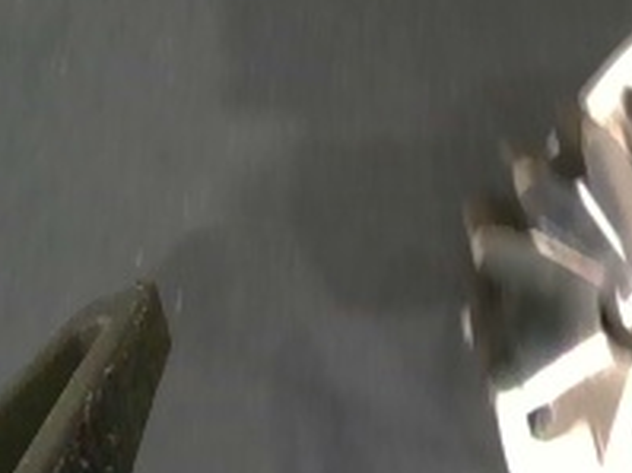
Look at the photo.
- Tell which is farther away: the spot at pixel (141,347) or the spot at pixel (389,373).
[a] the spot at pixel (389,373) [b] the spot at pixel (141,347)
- a
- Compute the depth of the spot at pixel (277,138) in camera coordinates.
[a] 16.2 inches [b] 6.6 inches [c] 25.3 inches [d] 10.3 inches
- b
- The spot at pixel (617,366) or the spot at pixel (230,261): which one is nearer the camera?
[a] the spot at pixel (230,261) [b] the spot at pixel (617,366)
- b
